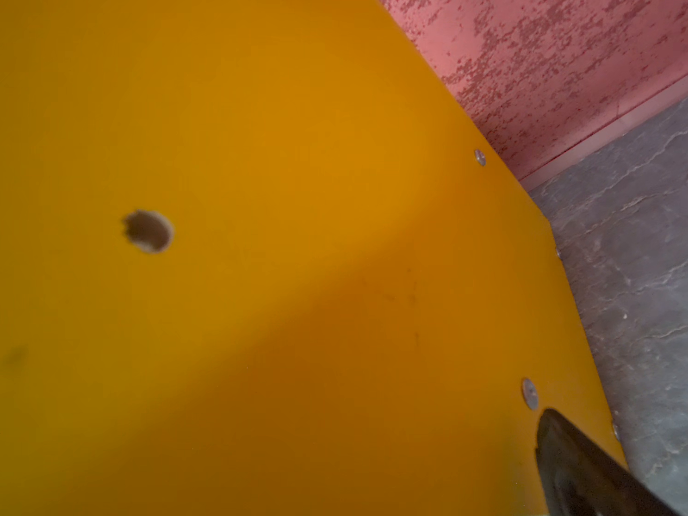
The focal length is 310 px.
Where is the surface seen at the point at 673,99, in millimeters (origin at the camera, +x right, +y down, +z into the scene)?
(277, -125, 229)

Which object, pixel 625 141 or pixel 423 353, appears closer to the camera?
pixel 423 353

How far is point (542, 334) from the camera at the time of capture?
5.86 inches

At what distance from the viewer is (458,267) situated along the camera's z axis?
111mm

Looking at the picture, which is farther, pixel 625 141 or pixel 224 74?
pixel 625 141

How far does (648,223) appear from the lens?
0.210m

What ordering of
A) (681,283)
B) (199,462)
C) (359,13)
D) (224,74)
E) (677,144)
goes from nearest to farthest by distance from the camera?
(199,462), (224,74), (359,13), (681,283), (677,144)

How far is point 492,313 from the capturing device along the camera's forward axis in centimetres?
11.7

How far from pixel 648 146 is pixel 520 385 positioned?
25.5cm

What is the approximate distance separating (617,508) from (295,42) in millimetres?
128

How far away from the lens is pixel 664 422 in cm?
16.9

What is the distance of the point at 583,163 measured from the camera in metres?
0.268

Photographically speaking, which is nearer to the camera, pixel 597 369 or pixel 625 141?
pixel 597 369

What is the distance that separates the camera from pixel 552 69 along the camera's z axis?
0.800 ft

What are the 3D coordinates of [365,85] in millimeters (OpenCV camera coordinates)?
(8, -58, 111)

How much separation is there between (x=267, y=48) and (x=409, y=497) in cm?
10.1

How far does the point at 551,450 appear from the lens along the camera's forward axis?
0.258ft

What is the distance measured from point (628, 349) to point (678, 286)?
51 millimetres

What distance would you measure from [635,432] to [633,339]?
56 millimetres

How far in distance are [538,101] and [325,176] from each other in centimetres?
28.7

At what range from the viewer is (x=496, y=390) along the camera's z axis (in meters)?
0.098

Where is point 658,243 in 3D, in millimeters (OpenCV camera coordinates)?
(229, -10, 201)

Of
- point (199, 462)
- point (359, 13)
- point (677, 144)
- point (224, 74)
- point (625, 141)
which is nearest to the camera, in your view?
point (199, 462)
